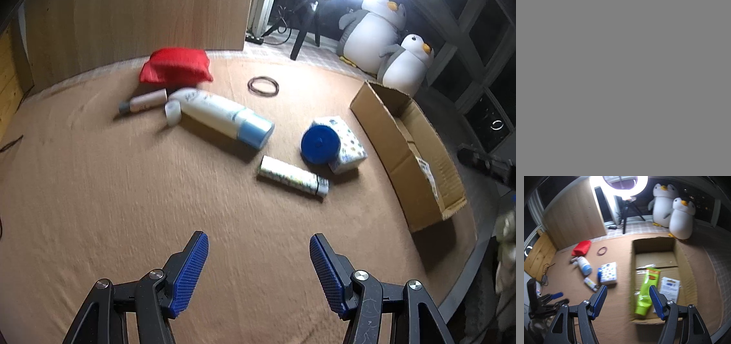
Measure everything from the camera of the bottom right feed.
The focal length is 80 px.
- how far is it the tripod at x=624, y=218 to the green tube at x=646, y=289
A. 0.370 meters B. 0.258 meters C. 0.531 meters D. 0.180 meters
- A.
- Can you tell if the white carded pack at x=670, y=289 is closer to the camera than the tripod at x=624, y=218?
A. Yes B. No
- A.
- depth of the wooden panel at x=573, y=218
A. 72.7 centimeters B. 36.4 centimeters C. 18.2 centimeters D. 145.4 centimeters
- B.
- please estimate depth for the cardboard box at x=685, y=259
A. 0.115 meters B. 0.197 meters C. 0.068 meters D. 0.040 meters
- B.
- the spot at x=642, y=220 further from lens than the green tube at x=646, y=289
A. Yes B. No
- A.
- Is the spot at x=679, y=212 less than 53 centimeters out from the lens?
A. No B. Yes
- B.
